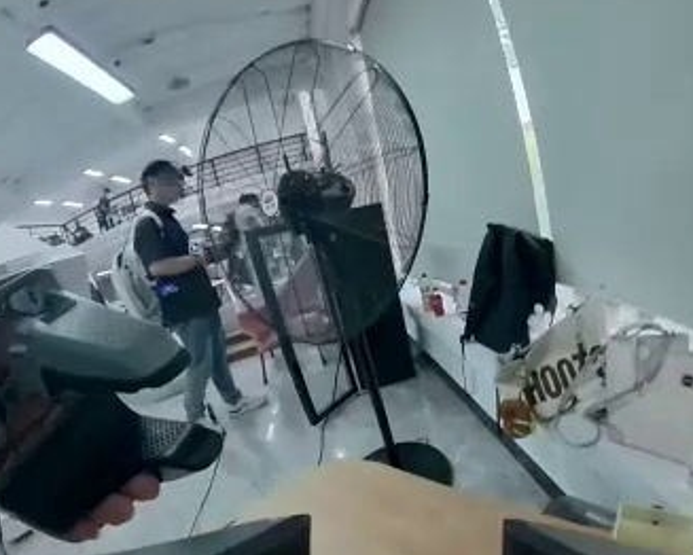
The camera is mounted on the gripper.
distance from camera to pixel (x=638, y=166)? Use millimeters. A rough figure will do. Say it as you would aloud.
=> five hundred ninety-seven millimetres
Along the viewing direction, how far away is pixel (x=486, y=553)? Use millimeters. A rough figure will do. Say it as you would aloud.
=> three hundred thirty-five millimetres
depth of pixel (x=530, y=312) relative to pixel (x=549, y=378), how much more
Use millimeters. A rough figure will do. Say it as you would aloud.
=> two hundred fifty-six millimetres
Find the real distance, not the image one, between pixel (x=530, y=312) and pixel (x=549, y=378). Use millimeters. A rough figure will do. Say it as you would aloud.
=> three hundred thirteen millimetres
